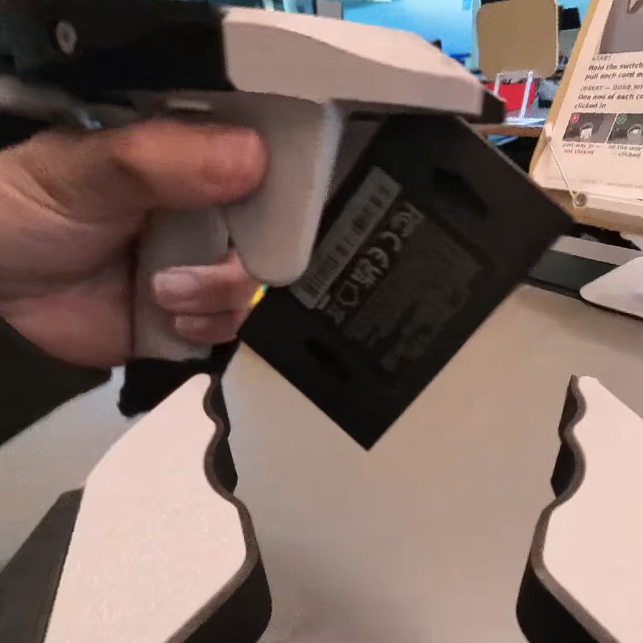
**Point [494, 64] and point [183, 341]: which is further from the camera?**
point [494, 64]

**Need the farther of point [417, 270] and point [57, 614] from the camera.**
point [417, 270]

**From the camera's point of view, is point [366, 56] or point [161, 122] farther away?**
point [161, 122]

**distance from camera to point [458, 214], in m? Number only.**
0.120

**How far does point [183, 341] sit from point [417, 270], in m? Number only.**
0.092

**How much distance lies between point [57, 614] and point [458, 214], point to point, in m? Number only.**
0.111

